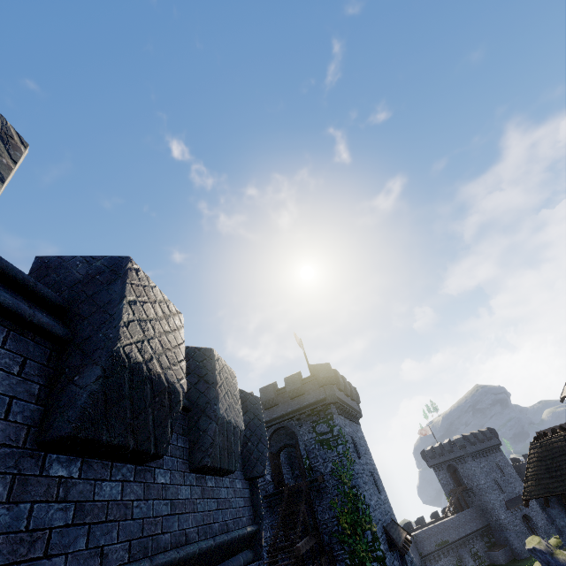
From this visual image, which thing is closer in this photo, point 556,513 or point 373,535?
point 373,535

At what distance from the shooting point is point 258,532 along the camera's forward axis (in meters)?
5.83

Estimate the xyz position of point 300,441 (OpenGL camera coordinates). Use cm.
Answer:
(137, -1259, -2244)

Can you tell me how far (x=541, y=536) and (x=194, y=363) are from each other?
74222 mm

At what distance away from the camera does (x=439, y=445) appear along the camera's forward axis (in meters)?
57.3

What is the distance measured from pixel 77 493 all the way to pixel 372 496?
25.3 m

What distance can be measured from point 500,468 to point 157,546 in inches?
2883

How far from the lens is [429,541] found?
44.0 metres

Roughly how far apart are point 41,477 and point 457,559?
216ft

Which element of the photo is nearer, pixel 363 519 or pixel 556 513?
pixel 363 519

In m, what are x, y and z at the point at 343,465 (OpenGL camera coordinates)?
(4.41, -13.28, -20.58)

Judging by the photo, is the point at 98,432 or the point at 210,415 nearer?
the point at 98,432

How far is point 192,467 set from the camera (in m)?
3.99

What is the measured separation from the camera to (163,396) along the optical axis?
3.02 m

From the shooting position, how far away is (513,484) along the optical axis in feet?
171

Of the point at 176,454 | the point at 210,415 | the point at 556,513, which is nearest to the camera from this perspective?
the point at 176,454

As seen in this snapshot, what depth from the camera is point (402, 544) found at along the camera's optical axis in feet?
66.3

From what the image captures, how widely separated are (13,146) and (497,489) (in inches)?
2879

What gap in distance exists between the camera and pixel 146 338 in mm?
2924

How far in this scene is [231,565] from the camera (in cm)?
449

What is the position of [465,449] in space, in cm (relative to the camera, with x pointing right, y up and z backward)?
(3420, -3122, -5300)

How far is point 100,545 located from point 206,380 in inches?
98.2

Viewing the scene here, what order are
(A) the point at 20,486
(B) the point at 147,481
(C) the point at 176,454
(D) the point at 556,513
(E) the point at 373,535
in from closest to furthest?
(A) the point at 20,486 < (B) the point at 147,481 < (C) the point at 176,454 < (E) the point at 373,535 < (D) the point at 556,513
